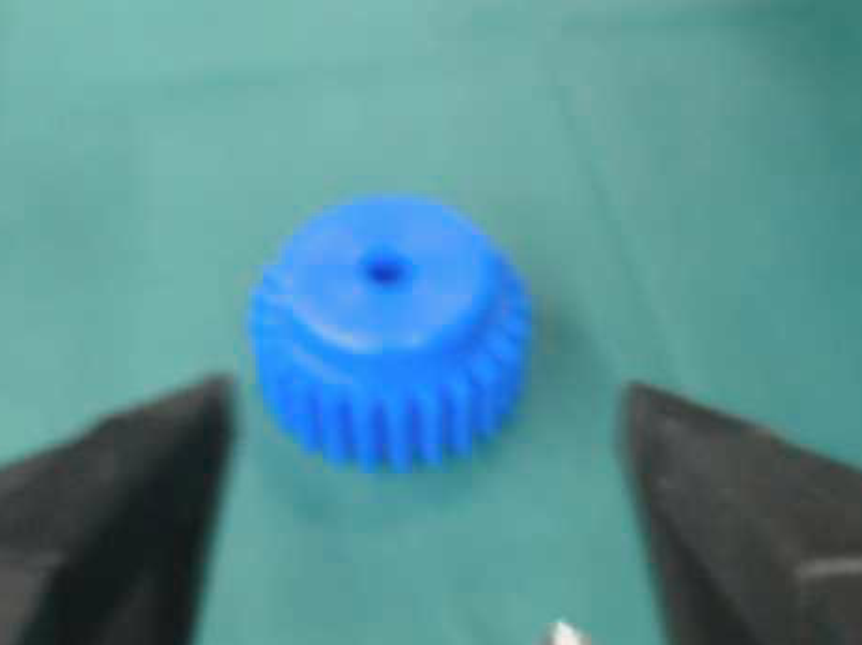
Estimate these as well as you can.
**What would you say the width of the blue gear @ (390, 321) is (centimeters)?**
7.9

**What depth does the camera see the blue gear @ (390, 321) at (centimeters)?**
32.2

